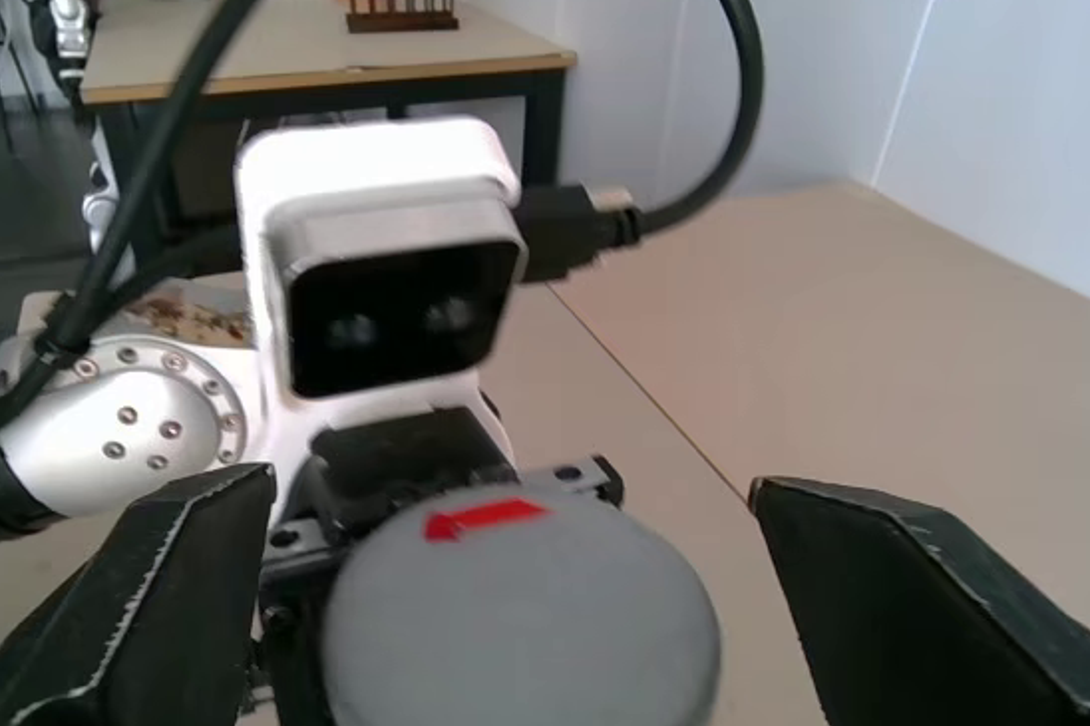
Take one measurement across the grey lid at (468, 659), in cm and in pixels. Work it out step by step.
Physical size ≈ 4.5 cm
Edges: (325, 659), (719, 659)
Size in pixels = 719 − 325 = 394 px
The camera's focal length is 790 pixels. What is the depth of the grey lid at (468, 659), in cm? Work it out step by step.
Distance = focal length × physical size / size in pixels = 790 × 4.5 / 394 = 9.0 cm
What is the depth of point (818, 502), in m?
0.086
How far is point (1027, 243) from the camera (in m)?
0.639
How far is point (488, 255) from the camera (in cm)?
12.8
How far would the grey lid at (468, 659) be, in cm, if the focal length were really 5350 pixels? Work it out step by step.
Distance = focal length × physical size / size in pixels = 5350 × 4.5 / 394 = 61.1 cm
